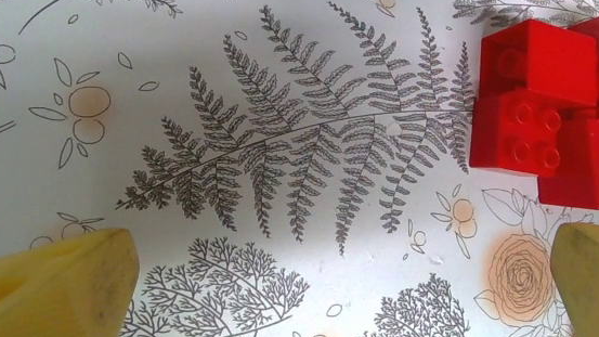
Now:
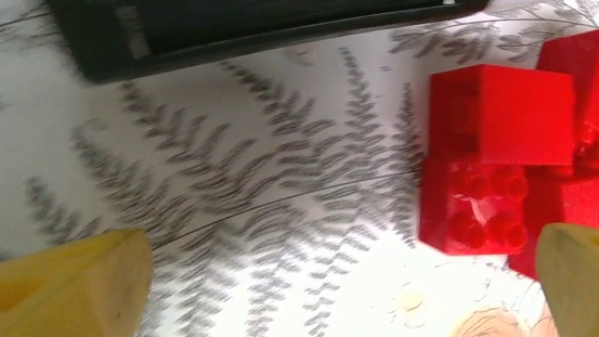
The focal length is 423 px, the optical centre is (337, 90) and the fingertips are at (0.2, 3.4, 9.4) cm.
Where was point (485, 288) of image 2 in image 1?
[521, 216]
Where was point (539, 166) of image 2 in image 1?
[570, 107]
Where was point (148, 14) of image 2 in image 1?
out of view
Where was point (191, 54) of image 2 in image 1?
out of view
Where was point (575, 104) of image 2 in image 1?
[597, 63]
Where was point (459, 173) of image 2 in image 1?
[509, 103]
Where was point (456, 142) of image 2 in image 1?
[504, 83]
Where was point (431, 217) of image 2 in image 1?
[481, 145]
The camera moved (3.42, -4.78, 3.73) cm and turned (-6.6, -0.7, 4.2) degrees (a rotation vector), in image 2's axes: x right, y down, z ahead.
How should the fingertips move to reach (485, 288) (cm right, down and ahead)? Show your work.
In image 1: (521, 216)
Lens distortion: small
Corrected for the turn = (521, 216) rotated by (6.6, 0.7, -4.2) degrees = (529, 152)
Shift in y = 152 − 288 = -136 px
Pixels from centre = 152 − 90 = 62 px
Depth = (focal length × move down − pixels from centre × move ahead) / shift = (423 × (-4.78) − 62 × 3.73) / (-136) = (-2021.94 − 231.26) / (-136) = -2253.2 / (-136) = 16.6 cm
Right of the camera = (x − centre x) × depth / focal length = (485 − 337) × 16.6 / 423 = 5.8 cm
Down from the camera = (y − centre y) × depth / focal length = (288 − 90) × 16.6 / 423 = 7.8 cm
Offset = (right, down, depth) − fingertips = (5.8, 7.8, 16.6) − (0.2, 3.4, 9.4) = (5.6, 4.4, 7.2) cm
Between the fingers? no
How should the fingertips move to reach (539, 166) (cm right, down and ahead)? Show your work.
In image 1: (570, 107)
Lens distortion: small
Corrected for the turn = (570, 107) rotated by (6.6, 0.7, -4.2) degrees = (577, 41)
Shift in y = 41 − 166 = -125 px
Pixels from centre = 41 − 90 = -49 px
Depth = (focal length × move down − pixels from centre × move ahead) / shift = (423 × (-4.78) − (-49) × 3.73) / (-125) = (-2021.94 − (-182.77)) / (-125) = -1839.17 / (-125) = 14.7 cm
Right of the camera = (x − centre x) × depth / focal length = (539 − 337) × 14.7 / 423 = 7.0 cm
Down from the camera = (y − centre y) × depth / focal length = (166 − 90) × 14.7 / 423 = 2.6 cm
Offset = (right, down, depth) − fingertips = (7.0, 2.6, 14.7) − (0.2, 3.4, 9.4) = (6.8, -0.8, 5.3) cm
Between the fingers? no
